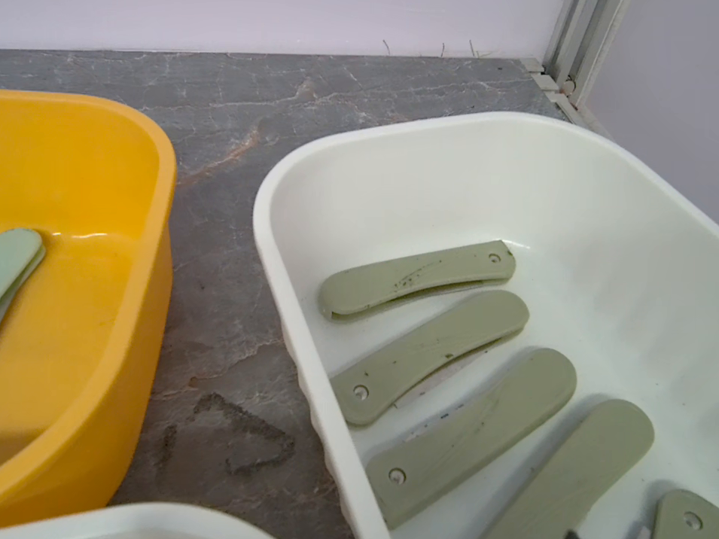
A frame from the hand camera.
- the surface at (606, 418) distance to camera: 196 millimeters.
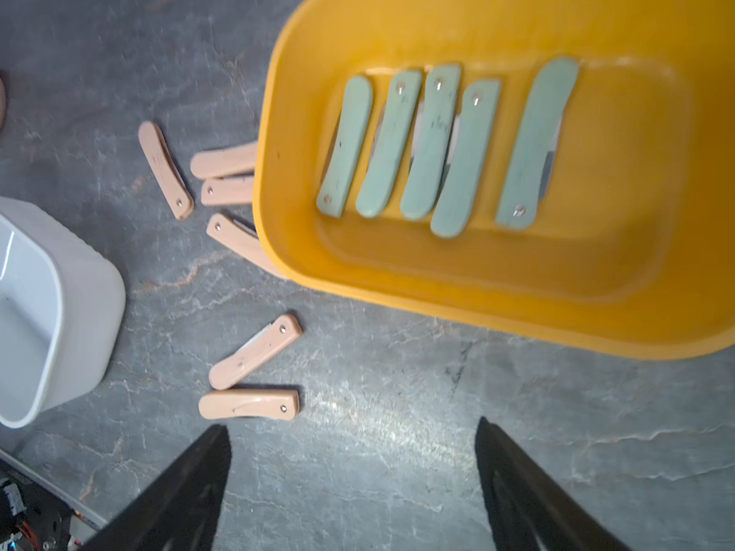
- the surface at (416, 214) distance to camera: 211 millimeters.
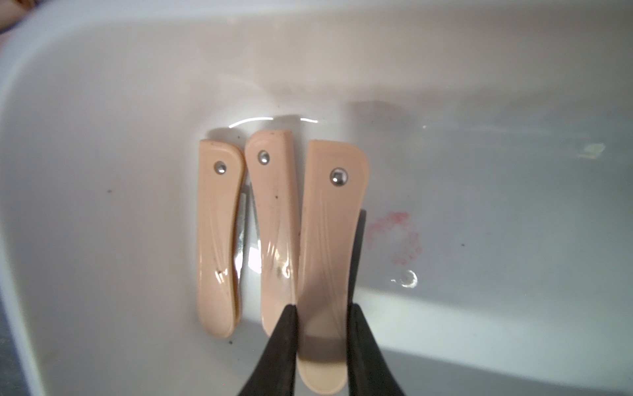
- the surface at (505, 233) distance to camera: 95 millimeters.
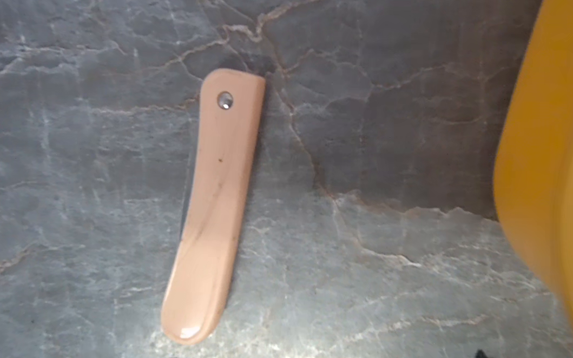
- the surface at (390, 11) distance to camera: 126 millimeters.
